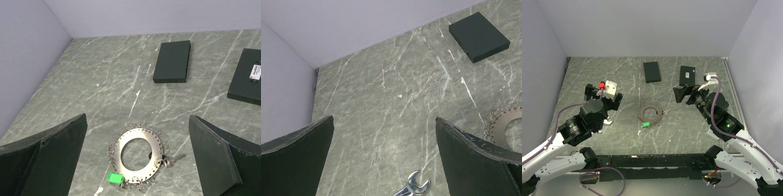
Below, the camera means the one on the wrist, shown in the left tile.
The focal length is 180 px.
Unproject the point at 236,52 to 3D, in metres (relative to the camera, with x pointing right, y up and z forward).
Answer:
(0.318, 0.135, 0.501)

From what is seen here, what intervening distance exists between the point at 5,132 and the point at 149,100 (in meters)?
0.612

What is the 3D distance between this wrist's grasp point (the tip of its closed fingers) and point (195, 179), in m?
0.306

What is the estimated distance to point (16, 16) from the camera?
2.435 ft

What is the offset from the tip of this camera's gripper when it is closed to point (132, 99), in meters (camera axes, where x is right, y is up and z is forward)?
(0.001, 0.015, 0.417)

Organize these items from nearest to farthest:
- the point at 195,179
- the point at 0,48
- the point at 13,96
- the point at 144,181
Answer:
the point at 195,179 → the point at 144,181 → the point at 0,48 → the point at 13,96

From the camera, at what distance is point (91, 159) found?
0.506 metres

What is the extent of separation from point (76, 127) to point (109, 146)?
1.297 ft

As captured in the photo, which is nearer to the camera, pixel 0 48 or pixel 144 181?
pixel 144 181

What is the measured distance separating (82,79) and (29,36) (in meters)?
0.315

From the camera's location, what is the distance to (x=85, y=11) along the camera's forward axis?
77.3 cm

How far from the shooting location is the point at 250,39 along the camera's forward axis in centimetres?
50.7

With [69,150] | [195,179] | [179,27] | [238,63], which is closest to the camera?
[69,150]

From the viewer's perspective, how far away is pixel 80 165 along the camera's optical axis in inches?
20.02

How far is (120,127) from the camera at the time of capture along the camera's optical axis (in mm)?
525

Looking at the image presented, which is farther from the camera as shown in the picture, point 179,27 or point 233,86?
point 179,27

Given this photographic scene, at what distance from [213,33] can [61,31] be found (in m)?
0.728

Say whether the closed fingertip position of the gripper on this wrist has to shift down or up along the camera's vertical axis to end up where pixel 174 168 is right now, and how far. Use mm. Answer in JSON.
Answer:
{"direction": "down", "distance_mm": 146}

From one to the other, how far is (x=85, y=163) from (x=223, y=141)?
1.590 ft

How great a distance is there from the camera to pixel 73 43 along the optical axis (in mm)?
911

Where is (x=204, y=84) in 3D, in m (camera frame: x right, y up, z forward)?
(0.211, 0.039, 0.490)

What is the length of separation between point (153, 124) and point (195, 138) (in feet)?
1.195

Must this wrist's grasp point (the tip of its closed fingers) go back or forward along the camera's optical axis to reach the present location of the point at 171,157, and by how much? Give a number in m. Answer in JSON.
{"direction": "forward", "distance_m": 0.267}

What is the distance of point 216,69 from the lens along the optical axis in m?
0.500

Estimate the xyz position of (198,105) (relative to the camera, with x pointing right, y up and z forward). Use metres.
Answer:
(0.184, -0.019, 0.462)

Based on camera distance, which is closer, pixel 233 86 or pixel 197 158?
pixel 197 158

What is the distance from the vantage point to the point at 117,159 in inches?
18.52
